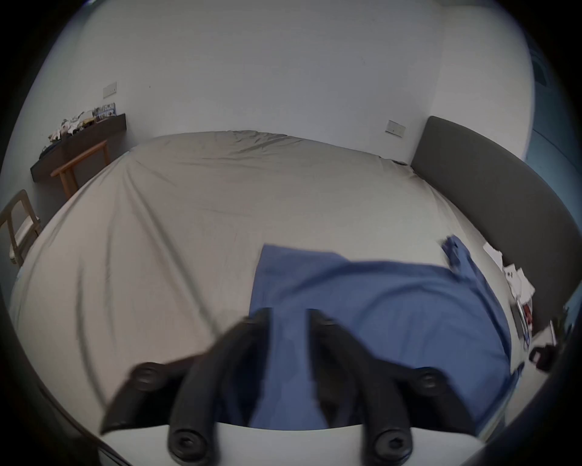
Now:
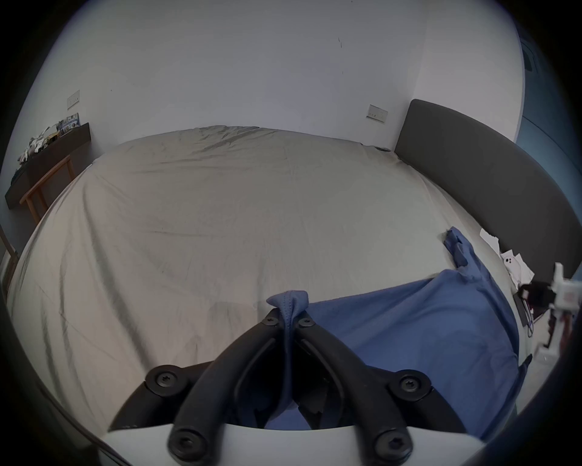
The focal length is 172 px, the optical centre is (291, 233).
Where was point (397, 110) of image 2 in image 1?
[415, 126]
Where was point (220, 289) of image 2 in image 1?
[261, 252]
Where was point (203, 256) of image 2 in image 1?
[247, 230]
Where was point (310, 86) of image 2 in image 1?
[335, 100]
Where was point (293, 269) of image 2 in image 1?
[315, 245]
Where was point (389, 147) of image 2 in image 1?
[406, 161]
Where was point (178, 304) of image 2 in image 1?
[227, 260]
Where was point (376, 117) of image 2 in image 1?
[395, 132]
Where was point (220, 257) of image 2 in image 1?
[261, 232]
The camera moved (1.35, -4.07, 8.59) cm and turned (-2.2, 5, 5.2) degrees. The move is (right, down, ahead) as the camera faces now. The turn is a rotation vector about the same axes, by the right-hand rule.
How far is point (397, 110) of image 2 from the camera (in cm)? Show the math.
Match in image 1: (415, 126)
Lens distortion: too large to triangulate
Estimated depth ≈ 89.9 cm
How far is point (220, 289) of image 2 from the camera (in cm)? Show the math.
Match in image 1: (261, 252)
Lens distortion: too large to triangulate
Estimated depth ≈ 18.9 cm
